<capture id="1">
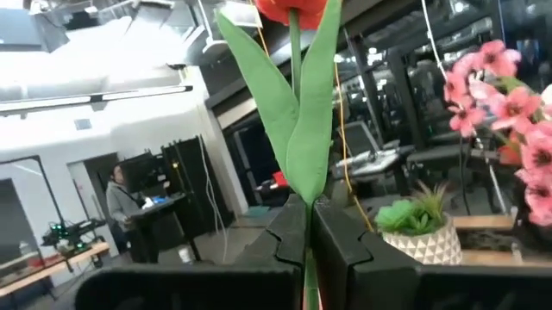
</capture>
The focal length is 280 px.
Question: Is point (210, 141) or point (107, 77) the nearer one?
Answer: point (107, 77)

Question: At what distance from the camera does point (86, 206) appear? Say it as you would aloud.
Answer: eleven feet

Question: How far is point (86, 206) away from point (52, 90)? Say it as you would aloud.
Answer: five feet

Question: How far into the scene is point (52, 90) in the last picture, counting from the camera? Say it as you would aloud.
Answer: ten feet

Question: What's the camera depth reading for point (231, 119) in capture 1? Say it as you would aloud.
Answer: sixteen feet

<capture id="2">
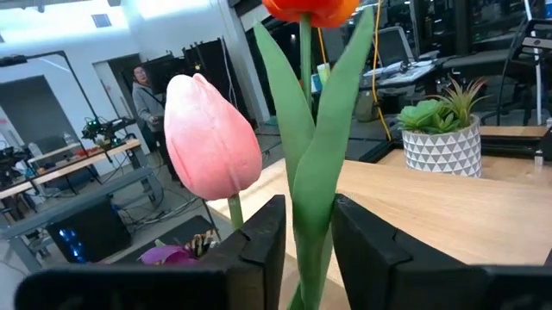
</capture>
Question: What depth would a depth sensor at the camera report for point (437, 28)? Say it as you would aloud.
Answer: nine feet

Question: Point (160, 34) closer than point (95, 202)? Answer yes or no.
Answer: no

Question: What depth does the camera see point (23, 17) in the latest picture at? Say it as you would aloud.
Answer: ten feet

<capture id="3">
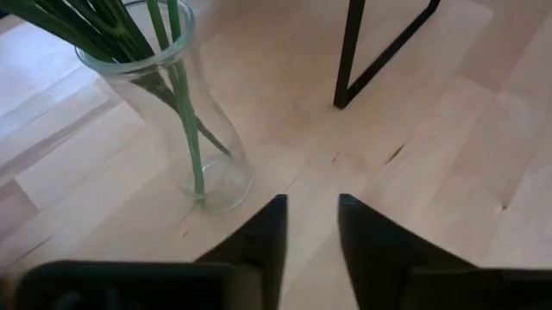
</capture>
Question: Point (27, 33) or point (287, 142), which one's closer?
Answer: point (287, 142)

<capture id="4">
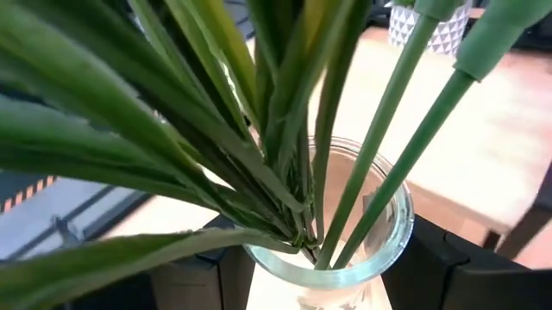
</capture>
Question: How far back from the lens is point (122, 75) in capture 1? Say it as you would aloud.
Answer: twelve feet

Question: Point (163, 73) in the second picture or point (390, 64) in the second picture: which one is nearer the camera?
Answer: point (390, 64) in the second picture

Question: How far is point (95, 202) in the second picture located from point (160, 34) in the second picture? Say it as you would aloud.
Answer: nine feet

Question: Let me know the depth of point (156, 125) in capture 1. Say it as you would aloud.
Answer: fourteen feet

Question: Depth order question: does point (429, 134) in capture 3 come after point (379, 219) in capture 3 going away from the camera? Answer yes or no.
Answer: yes

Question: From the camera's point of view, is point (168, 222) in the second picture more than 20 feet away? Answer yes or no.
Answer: no

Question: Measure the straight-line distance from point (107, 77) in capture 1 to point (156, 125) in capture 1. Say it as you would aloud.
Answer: three feet

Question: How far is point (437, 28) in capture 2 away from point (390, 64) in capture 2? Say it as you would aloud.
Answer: three feet

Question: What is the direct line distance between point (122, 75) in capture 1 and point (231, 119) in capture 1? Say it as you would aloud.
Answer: six feet

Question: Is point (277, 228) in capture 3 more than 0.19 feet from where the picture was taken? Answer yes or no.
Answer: yes

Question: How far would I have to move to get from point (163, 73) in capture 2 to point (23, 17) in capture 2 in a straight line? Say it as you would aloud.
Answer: six feet

